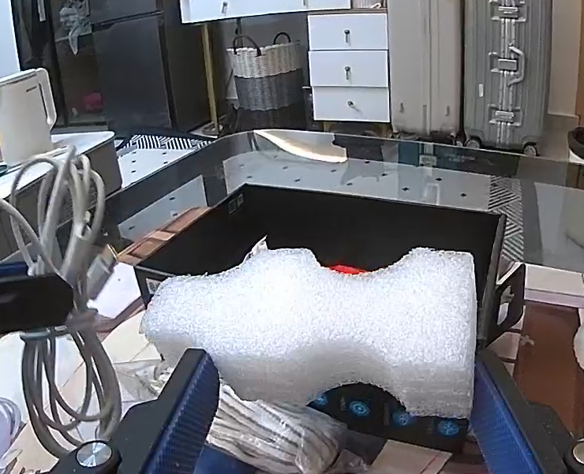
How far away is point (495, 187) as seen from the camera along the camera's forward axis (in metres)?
0.502

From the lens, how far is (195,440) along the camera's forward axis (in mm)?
101

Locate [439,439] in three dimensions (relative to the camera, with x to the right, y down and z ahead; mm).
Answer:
(68, 96, 207)

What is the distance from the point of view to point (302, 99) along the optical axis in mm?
2244

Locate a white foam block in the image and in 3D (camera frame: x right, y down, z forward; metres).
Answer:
(318, 324), at (0.006, 0.021, 0.114)

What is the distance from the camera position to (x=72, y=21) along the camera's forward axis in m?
2.446

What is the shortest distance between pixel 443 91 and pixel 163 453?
196.5 cm

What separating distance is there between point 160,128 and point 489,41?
1.652 m

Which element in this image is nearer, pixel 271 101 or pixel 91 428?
pixel 91 428

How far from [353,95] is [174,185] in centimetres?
153.1

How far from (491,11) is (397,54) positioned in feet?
1.395

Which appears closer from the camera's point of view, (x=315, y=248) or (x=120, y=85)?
(x=315, y=248)

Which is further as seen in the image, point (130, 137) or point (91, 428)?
point (130, 137)

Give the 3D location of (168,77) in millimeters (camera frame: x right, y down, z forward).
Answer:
(-625, -786, 2269)

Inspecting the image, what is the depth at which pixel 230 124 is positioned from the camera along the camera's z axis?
7.877 ft

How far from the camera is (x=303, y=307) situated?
12.0 centimetres

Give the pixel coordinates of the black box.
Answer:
[484,245]

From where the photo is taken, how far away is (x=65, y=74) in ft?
8.641

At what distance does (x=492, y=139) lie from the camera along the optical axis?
182.3 cm
